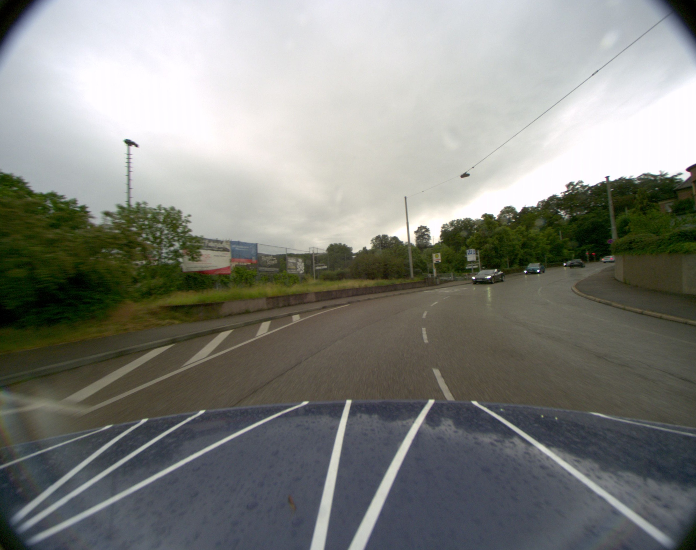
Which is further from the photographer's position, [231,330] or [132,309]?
[132,309]

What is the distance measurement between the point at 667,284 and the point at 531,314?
23.8 ft

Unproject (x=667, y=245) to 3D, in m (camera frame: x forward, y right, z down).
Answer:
(10.71, 13.94, -1.43)

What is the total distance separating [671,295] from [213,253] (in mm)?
26890

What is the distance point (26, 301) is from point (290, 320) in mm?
6167

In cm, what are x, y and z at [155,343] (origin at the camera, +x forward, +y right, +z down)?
(569, -452, 154)

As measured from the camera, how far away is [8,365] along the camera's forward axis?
4.41 metres

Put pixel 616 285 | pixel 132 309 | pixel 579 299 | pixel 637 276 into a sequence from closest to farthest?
pixel 132 309 → pixel 579 299 → pixel 637 276 → pixel 616 285

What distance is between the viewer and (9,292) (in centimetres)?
560

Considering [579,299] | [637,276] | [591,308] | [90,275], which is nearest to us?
[90,275]

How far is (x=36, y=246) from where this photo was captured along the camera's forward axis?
601 centimetres

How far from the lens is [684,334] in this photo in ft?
20.8

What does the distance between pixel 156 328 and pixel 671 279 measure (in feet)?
65.4

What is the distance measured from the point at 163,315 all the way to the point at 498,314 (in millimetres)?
11995

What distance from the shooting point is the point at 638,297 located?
34.5 feet

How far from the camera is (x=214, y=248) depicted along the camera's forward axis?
2023 cm

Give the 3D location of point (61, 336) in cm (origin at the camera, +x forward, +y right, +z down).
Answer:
(574, -676, 137)

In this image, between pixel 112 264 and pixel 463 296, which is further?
pixel 463 296

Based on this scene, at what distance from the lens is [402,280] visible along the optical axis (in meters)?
23.7

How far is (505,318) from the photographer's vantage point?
879 cm

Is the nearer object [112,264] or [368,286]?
[112,264]

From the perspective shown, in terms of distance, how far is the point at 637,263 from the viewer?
12943 millimetres

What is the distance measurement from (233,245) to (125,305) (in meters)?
15.0
